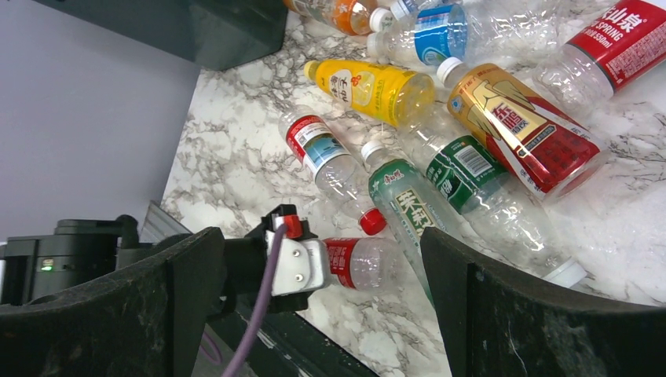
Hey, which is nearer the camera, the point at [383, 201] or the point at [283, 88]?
the point at [383, 201]
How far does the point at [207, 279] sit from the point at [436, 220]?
26.7 cm
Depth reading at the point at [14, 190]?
64.4 cm
